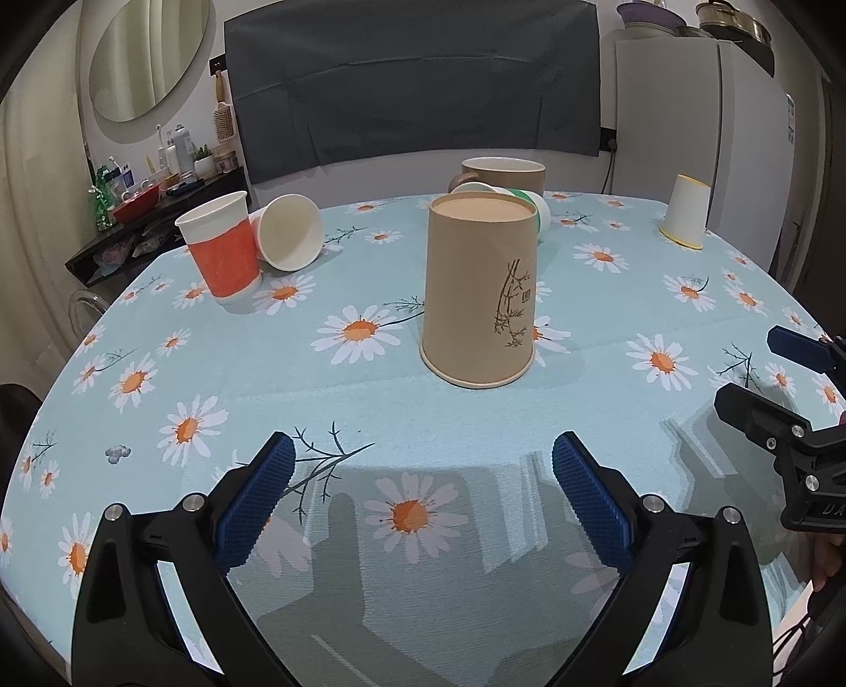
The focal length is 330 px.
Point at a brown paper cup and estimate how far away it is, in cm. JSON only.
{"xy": [479, 288], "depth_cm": 14.0}
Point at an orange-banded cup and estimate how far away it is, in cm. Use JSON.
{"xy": [222, 246], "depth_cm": 22.7}
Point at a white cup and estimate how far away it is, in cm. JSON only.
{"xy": [291, 233], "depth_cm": 28.8}
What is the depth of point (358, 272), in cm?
28.2
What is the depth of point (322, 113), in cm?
74.0
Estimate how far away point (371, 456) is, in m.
0.14
